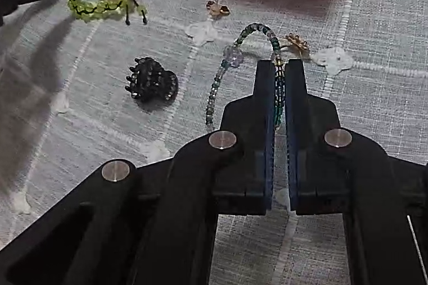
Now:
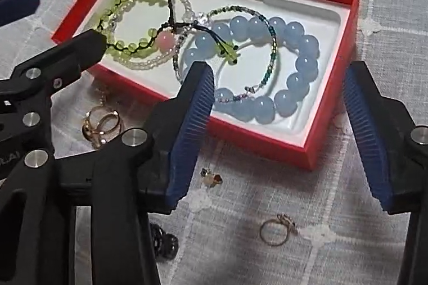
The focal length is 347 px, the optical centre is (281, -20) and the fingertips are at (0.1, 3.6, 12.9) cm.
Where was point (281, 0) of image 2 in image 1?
out of view
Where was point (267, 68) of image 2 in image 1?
out of view
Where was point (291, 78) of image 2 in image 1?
out of view
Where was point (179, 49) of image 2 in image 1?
out of view
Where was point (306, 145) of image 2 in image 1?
out of view
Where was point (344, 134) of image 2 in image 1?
out of view
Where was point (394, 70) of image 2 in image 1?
out of view
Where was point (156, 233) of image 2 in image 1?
[155, 69]
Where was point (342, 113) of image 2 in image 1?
out of view
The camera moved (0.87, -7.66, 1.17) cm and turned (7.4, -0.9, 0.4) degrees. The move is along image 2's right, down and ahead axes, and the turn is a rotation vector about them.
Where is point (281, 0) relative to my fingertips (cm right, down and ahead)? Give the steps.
Same point in image 1: out of view, so can't triangulate
Estimated depth ~ 20.8 cm
Right of the camera = (x - centre x) * depth / focal length = (281 - 281) * 20.8 / 347 = 0.0 cm
Down from the camera = (y - centre y) * depth / focal length = (0 - (-20)) * 20.8 / 347 = 1.2 cm
From the fingertips = (right, down, depth) - fingertips = (0.0, 1.2, 20.8) - (0.1, 3.6, 12.9) = (-0.1, -2.4, 7.9) cm
Between the fingers? no
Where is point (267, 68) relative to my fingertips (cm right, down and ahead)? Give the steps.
Same point in image 1: out of view, so can't triangulate
Estimated depth ~ 18.2 cm
Right of the camera = (x - centre x) * depth / focal length = (267 - 281) * 18.2 / 347 = -0.7 cm
Down from the camera = (y - centre y) * depth / focal length = (68 - (-20)) * 18.2 / 347 = 4.6 cm
From the fingertips = (right, down, depth) - fingertips = (-0.7, 4.6, 18.2) - (0.1, 3.6, 12.9) = (-0.8, 1.0, 5.3) cm
Between the fingers? no
